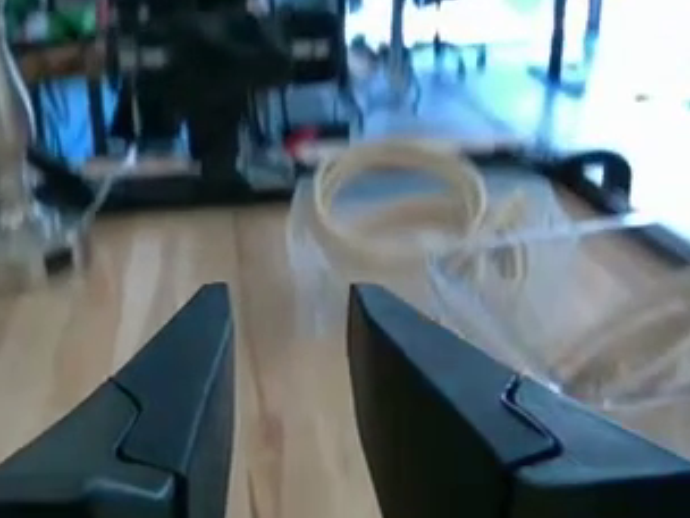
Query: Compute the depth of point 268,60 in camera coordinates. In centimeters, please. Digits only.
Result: 52.3
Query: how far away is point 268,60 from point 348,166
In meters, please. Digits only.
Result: 0.116
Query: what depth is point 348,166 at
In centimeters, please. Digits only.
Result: 59.7
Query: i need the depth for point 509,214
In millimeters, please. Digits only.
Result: 564
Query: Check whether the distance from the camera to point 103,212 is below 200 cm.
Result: Yes
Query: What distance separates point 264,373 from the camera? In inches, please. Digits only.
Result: 19.9
